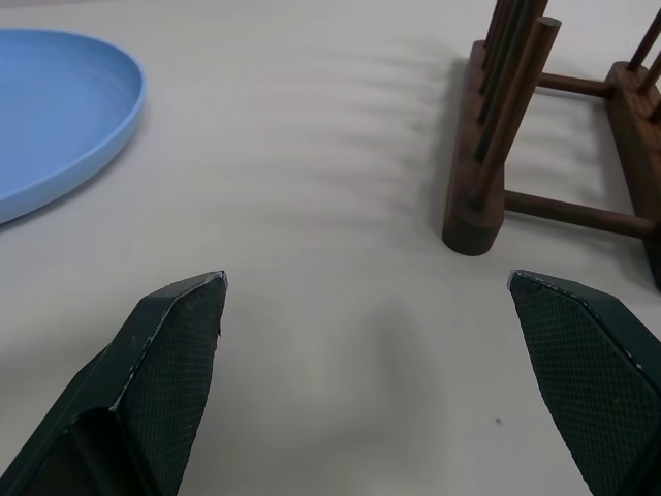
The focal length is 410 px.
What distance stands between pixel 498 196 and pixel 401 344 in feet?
0.26

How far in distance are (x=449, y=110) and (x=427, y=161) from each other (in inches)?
2.56

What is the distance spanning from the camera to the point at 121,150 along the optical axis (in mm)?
210

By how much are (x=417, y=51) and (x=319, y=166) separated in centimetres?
18.0

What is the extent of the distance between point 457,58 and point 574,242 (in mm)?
203

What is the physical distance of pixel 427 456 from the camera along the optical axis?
0.12 metres

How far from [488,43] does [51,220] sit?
0.903 ft

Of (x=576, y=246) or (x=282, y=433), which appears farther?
(x=576, y=246)

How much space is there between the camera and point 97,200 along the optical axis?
18.3cm

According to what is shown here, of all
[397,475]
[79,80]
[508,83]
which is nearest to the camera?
[397,475]

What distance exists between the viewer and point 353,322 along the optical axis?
5.71 inches

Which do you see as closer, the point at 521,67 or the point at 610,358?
the point at 610,358

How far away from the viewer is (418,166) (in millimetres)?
217

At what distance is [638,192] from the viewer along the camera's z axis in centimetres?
20.5

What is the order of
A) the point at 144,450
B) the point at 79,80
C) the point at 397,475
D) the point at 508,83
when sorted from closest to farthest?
1. the point at 144,450
2. the point at 397,475
3. the point at 508,83
4. the point at 79,80

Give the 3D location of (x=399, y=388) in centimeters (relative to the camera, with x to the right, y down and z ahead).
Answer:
(2.2, 4.4, 13.0)

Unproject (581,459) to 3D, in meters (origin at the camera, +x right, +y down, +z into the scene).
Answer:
(0.046, 0.038, 0.073)

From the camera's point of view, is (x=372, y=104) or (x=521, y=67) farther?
(x=372, y=104)

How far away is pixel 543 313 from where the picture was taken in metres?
0.09

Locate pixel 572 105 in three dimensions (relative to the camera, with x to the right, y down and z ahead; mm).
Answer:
(168, -99, 280)

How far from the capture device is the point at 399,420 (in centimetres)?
12.3

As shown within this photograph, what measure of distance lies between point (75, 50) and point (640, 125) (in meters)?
0.35

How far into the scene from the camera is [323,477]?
0.353ft
